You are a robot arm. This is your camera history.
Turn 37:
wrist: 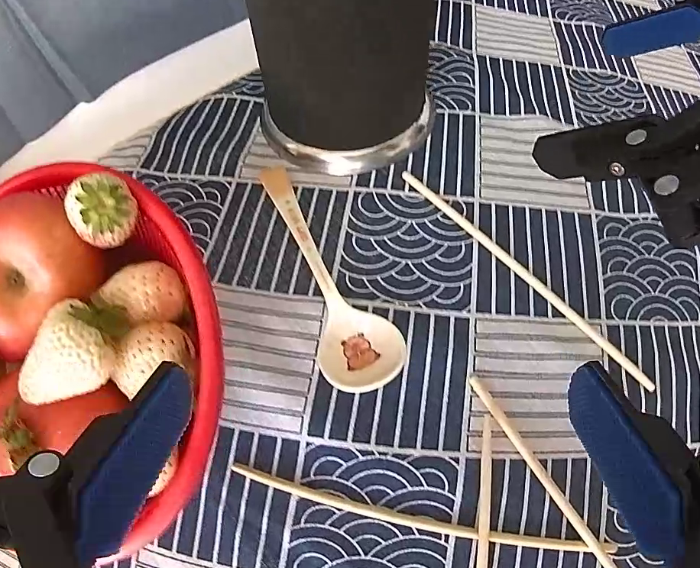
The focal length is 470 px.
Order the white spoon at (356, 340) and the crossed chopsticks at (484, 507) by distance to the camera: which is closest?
The crossed chopsticks
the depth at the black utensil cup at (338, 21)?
Around 19.6 cm
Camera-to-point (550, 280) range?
Around 24.8 cm
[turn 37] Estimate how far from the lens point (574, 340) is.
Around 23.1 cm
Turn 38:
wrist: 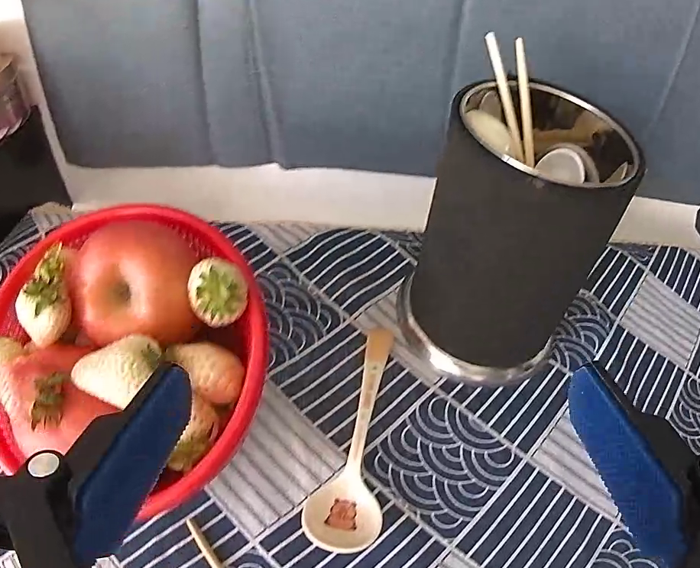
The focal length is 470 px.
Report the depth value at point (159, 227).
Around 23.3 cm
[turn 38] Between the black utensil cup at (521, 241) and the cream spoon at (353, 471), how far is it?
Around 15.3 cm
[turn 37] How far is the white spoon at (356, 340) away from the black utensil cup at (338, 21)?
Around 15.8 cm
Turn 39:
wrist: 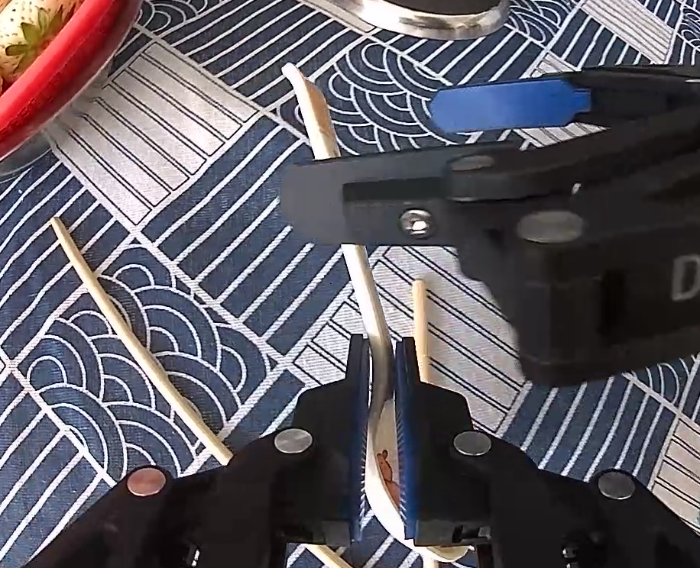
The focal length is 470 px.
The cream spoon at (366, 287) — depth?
Around 12.5 cm
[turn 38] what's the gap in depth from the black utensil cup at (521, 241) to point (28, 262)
Around 3.3 cm
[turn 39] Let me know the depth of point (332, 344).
Around 16.3 cm
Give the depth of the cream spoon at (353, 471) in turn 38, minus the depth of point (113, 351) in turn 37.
9.0 cm
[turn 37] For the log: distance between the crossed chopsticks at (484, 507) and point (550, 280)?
Around 13.0 cm
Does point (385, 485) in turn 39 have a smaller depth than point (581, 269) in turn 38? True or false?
True
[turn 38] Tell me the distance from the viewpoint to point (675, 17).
Around 26.7 cm
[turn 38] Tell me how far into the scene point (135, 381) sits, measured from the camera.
Around 18.6 cm
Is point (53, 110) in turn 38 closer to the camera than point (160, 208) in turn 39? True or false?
False
